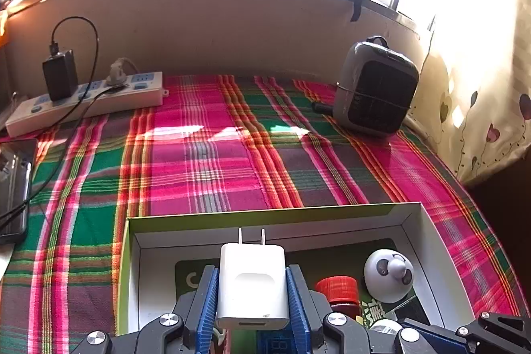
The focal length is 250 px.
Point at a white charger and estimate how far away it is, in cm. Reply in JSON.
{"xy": [253, 295], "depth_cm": 10.3}
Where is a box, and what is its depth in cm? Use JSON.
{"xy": [165, 253], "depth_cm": 16.3}
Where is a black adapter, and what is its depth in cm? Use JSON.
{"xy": [60, 75], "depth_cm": 22.1}
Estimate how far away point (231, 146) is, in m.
0.254
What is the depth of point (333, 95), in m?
0.410
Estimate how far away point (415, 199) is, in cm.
25.1
